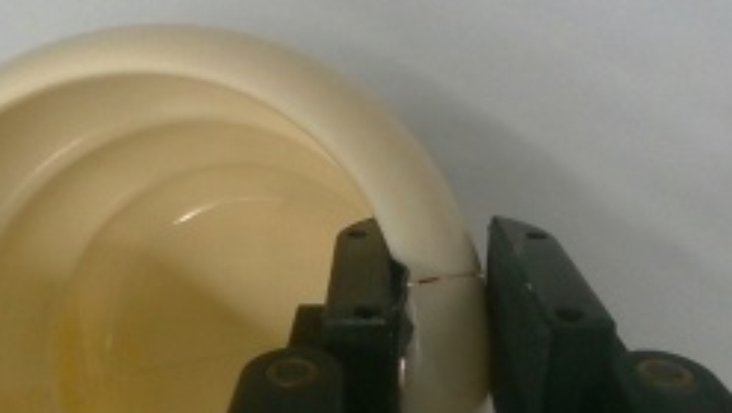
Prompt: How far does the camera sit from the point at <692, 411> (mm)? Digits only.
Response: 63

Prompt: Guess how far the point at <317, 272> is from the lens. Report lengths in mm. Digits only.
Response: 177

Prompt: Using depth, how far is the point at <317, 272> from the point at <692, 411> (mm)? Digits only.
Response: 123

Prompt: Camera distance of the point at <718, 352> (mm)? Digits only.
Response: 173

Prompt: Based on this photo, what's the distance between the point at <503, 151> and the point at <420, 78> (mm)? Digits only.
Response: 34

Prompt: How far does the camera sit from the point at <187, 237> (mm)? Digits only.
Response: 172

